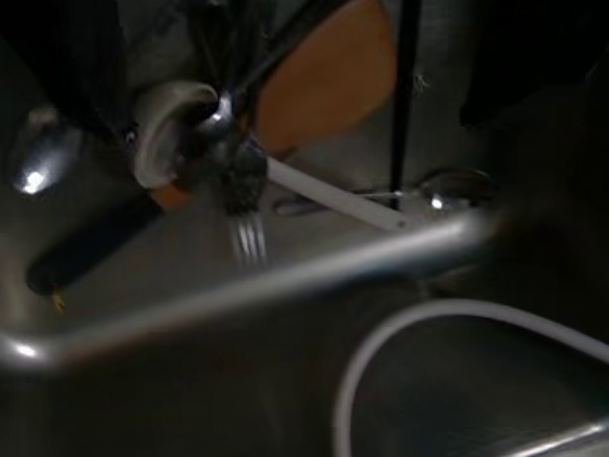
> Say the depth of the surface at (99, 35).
8.1 centimeters.
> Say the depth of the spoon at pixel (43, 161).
36.7 centimeters.
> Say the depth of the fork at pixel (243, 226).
46.5 centimeters.
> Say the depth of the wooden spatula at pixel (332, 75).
40.4 centimeters.
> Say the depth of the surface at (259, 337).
48.1 centimeters.
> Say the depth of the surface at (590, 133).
45.8 centimeters.
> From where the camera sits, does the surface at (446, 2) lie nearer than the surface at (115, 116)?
No.
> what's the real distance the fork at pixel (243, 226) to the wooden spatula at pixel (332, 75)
13.1 centimeters.
